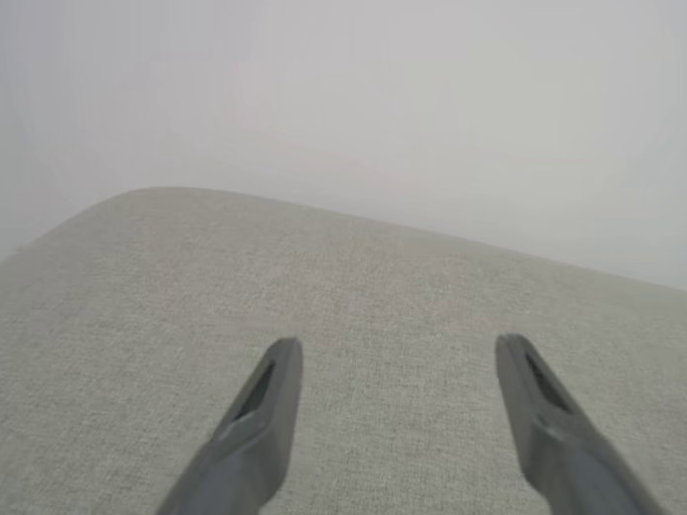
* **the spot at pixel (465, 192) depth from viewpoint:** 0.632 m.
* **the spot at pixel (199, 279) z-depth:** 0.364 m.
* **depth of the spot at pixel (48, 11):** 0.615 m.
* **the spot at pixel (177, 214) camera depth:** 0.467 m.
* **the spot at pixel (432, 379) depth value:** 0.288 m.
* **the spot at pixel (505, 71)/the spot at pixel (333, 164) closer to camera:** The spot at pixel (505, 71).
